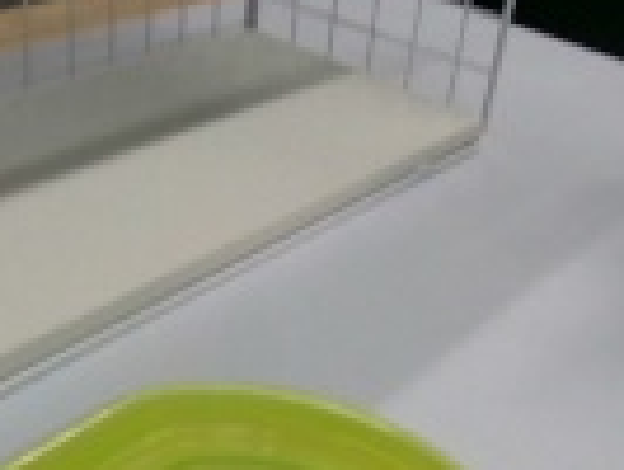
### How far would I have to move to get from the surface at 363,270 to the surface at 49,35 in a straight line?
27.0 cm.

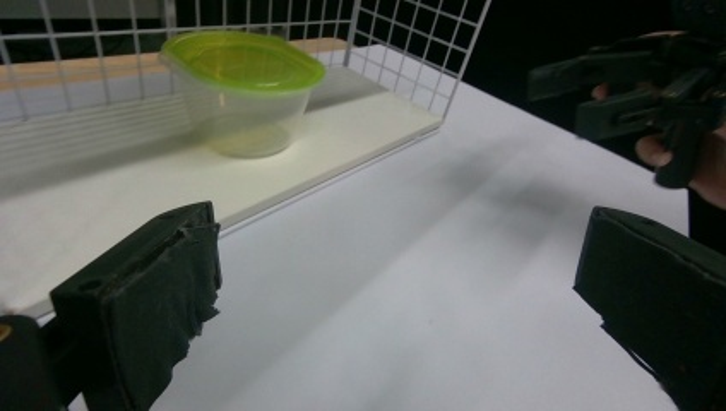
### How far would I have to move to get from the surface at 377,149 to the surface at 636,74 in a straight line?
20.8 cm.

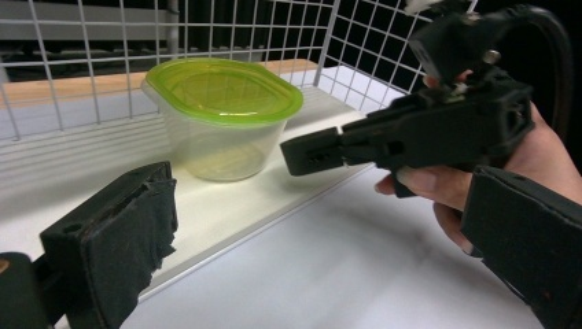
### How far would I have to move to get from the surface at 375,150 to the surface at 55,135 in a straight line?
23.2 cm.

